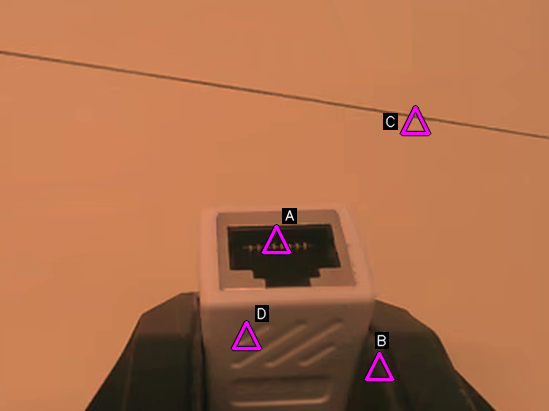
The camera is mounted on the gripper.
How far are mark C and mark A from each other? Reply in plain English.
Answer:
Roughly 101mm in a straight line.
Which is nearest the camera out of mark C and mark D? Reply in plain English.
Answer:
The nearer one is mark D.
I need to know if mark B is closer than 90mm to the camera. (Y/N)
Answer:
Y
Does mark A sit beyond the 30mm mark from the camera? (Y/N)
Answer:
Y
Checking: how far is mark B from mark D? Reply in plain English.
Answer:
~16mm
